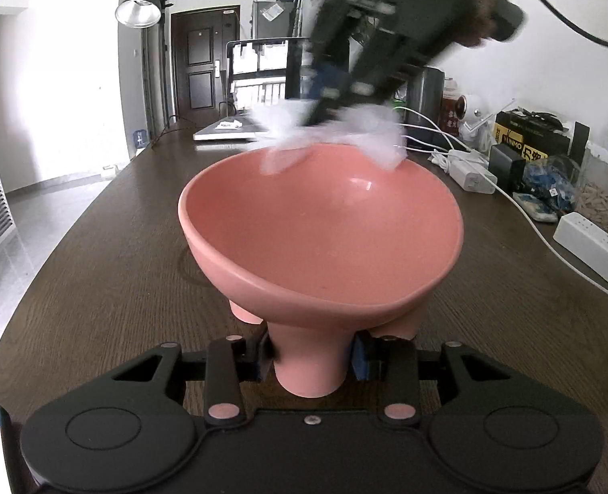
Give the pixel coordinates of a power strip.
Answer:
(589, 244)

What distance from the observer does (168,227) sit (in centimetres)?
25.4

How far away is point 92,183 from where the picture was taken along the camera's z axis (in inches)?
103.76

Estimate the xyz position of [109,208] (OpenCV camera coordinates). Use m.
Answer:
(-0.229, -0.046, 0.294)

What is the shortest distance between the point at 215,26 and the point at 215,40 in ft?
0.767

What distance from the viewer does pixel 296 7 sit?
253.5 cm

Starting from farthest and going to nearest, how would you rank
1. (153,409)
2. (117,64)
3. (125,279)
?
(117,64) → (125,279) → (153,409)

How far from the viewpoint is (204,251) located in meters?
0.084

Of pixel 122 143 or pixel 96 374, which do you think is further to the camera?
pixel 122 143

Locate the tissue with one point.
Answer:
(365, 128)

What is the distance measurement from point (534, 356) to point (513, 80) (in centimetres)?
61.0

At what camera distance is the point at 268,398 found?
4.93 inches

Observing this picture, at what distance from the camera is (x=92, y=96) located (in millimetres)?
2325

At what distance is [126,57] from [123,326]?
3.729m

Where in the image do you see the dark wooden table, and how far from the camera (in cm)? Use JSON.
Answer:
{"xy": [104, 269], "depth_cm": 20.0}

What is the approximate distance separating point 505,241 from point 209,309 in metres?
0.264

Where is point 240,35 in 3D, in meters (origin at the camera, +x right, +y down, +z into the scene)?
(-0.928, -3.027, 3.375)

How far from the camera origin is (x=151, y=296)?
7.05 inches

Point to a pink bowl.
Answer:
(321,225)

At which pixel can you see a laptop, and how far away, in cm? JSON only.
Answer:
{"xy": [228, 131], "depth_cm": 54.1}

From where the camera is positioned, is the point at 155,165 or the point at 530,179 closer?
the point at 530,179

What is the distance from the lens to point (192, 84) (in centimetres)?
377.7
